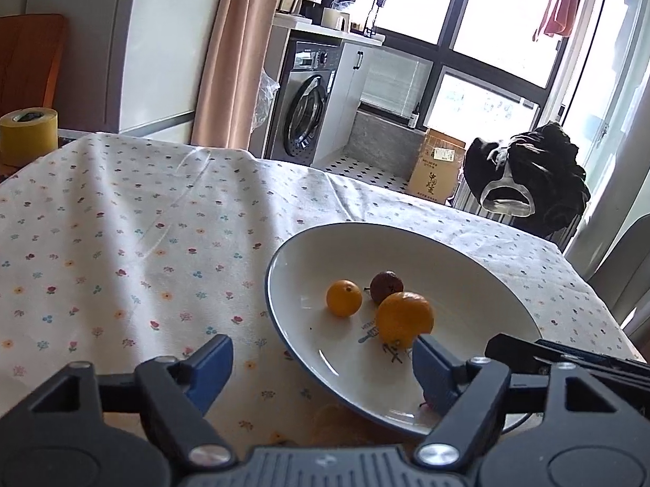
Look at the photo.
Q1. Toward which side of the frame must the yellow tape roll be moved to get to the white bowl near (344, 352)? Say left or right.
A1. right

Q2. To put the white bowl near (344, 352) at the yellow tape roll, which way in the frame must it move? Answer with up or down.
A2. up

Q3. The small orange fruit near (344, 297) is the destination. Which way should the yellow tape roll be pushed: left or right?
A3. right

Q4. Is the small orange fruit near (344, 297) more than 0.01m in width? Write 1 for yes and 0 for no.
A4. 1

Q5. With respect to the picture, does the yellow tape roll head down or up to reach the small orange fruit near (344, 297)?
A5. down

